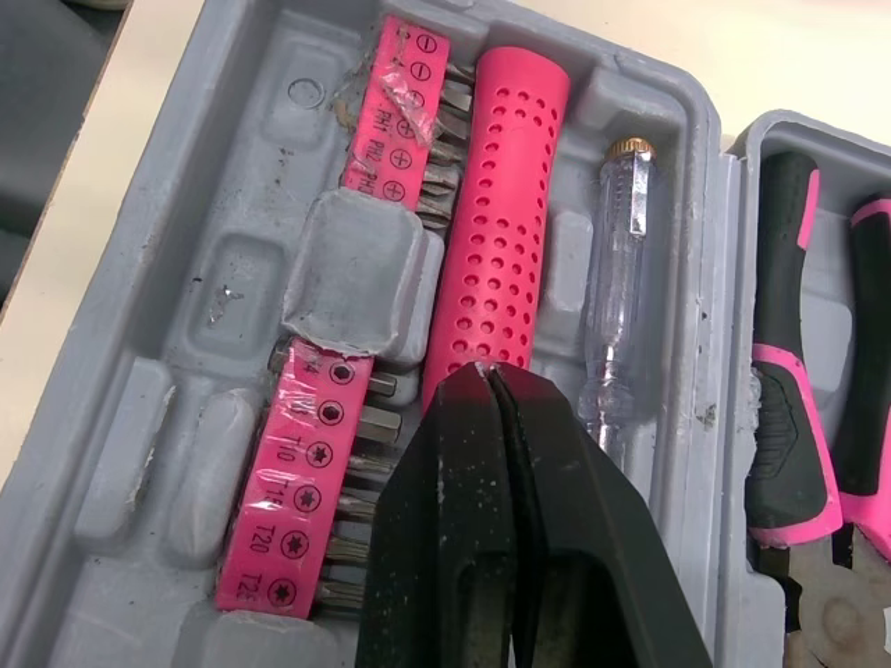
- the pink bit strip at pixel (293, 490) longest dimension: 2 inches
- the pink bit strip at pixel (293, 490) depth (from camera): 4 inches
